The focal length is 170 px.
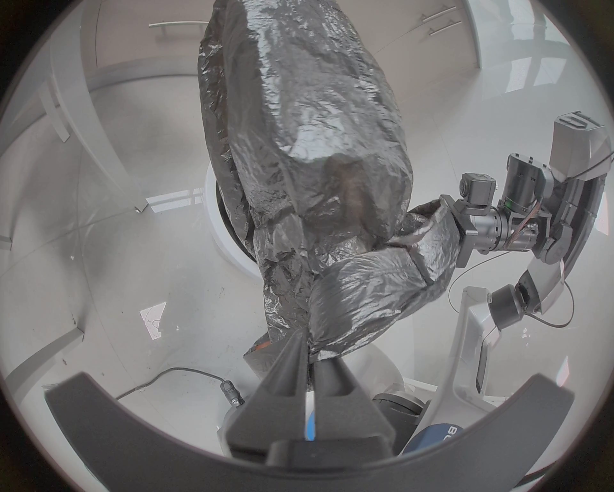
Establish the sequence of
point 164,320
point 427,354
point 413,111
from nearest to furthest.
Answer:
point 164,320 < point 413,111 < point 427,354

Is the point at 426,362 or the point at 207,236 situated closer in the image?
the point at 207,236

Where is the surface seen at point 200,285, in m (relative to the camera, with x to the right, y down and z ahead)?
(-0.239, 0.086, 0.327)

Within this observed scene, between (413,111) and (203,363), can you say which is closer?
(203,363)

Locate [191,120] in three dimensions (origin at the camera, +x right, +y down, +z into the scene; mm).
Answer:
(-323, -351, 332)

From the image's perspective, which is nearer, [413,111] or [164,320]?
[164,320]

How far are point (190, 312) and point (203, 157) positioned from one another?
14.98 inches

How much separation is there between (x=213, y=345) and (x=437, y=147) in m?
1.160

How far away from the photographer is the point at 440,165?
628 mm

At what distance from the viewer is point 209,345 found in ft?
1.032

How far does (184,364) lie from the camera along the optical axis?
26.9cm

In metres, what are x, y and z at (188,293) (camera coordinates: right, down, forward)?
(-0.261, 0.102, 0.309)

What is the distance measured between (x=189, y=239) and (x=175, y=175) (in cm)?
16.4

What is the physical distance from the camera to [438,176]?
654 millimetres

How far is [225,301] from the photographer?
0.356 m

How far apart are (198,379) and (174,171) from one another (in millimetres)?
497

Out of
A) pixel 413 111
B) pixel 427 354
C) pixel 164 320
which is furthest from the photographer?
pixel 427 354

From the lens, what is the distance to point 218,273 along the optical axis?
355 millimetres

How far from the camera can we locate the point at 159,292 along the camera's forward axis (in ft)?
0.890

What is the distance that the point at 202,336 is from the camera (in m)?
0.310

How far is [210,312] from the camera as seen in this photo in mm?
331

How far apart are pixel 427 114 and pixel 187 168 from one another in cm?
104.5

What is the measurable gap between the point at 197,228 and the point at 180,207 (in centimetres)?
6.4
